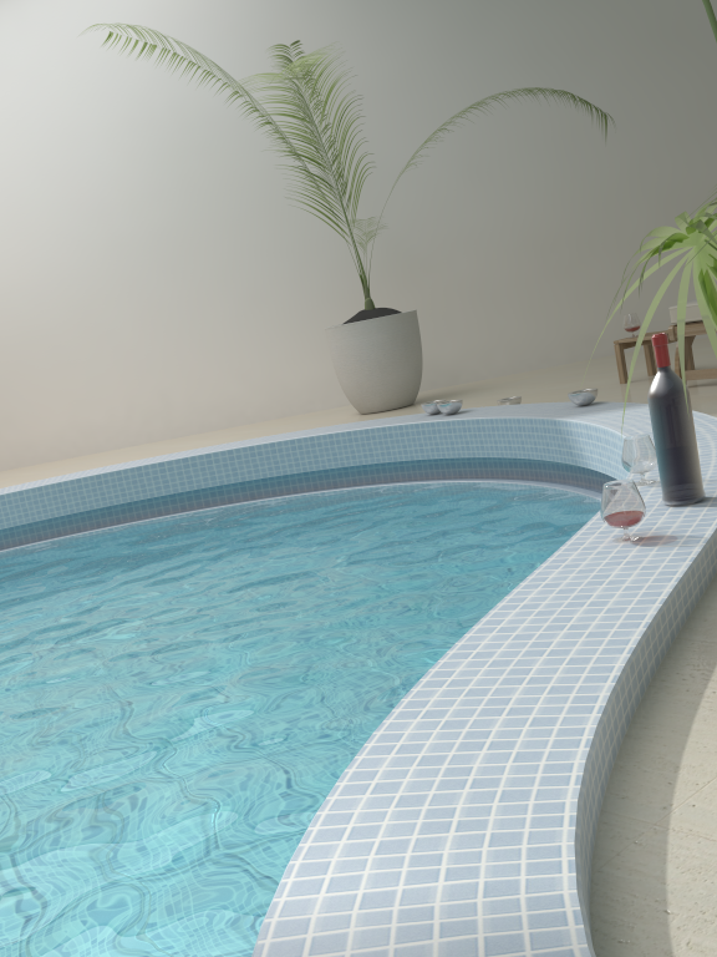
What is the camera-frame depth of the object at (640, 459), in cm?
315.2
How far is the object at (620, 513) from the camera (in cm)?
255.9
